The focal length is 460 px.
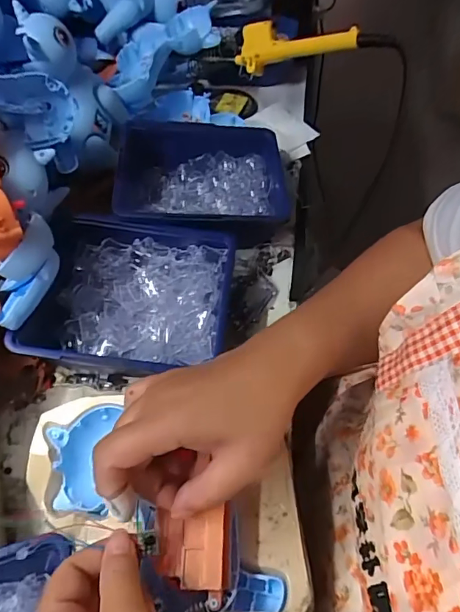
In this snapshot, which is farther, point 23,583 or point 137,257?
point 137,257

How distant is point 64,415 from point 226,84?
0.513 metres

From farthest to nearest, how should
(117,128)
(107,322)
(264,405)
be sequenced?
(117,128) → (107,322) → (264,405)

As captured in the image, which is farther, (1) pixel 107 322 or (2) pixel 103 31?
(2) pixel 103 31

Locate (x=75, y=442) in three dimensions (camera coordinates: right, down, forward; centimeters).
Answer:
(-11.4, 10.1, 34.0)

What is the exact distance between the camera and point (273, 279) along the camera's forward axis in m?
0.461

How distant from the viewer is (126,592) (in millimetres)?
222

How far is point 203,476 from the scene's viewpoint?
0.260 metres

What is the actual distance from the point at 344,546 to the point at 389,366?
0.483 feet

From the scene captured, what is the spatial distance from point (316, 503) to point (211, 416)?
188 mm

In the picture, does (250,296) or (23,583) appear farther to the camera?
(250,296)

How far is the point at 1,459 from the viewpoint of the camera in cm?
37.6

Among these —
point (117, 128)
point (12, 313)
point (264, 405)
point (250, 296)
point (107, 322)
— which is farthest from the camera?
point (117, 128)

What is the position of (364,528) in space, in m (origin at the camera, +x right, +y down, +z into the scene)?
(0.081, 0.135, 0.280)

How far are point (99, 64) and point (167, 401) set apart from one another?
0.569 m

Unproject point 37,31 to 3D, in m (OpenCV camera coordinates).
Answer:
(-0.180, -0.257, 0.433)

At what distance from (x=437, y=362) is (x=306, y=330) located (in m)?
0.081

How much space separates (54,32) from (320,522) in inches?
20.05

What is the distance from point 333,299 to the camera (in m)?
0.329

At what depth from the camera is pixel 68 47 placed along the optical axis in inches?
17.99

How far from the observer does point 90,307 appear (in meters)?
0.405

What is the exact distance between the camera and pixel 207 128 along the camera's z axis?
50.3 cm

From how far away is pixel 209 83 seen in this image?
2.144 feet
